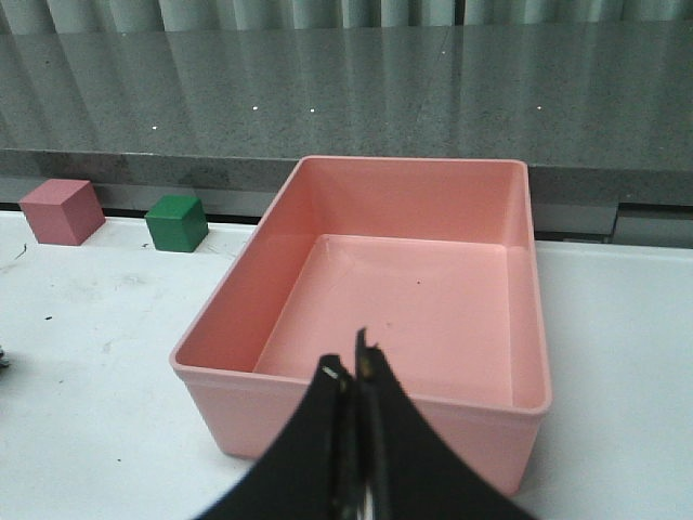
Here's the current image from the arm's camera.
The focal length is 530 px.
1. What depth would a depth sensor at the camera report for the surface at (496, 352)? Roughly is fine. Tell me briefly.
The range from the camera to the surface at (496, 352) is 46cm.
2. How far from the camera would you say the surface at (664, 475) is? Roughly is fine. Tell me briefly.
From where the picture was taken, the surface at (664, 475) is about 37cm away.
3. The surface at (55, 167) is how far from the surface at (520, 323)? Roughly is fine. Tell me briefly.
The estimated distance from the surface at (55, 167) to the surface at (520, 323) is 60cm.
